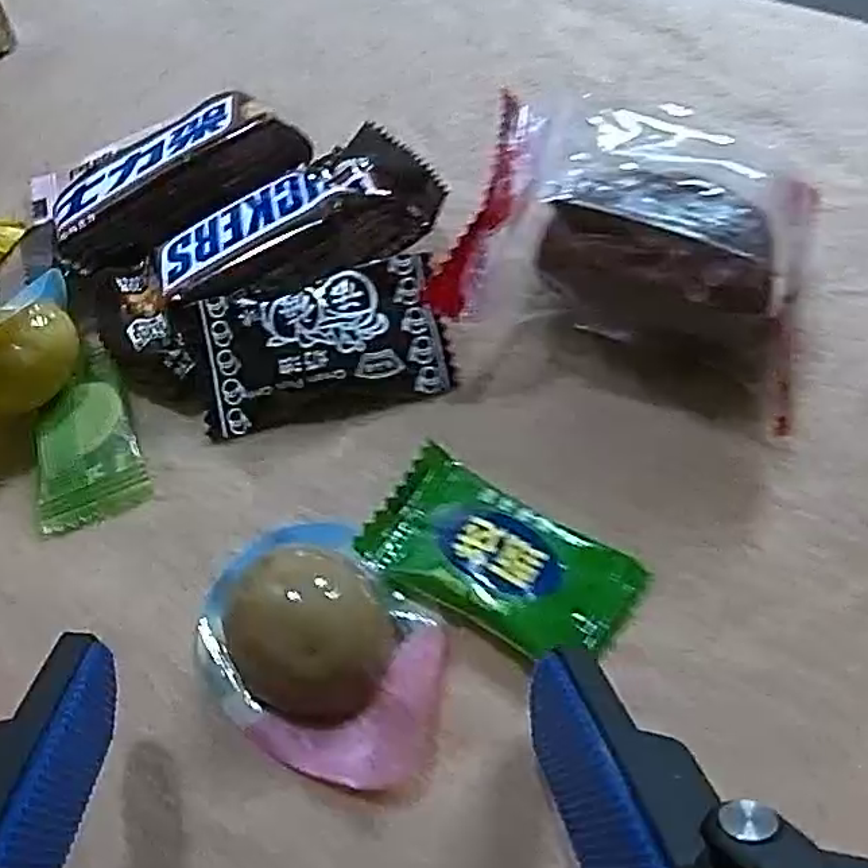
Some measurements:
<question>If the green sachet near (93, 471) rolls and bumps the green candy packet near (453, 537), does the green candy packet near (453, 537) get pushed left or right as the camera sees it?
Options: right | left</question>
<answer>right</answer>
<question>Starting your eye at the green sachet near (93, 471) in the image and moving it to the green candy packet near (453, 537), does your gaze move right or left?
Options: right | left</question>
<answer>right</answer>
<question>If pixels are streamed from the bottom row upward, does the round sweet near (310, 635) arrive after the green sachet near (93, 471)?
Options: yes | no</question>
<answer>no</answer>
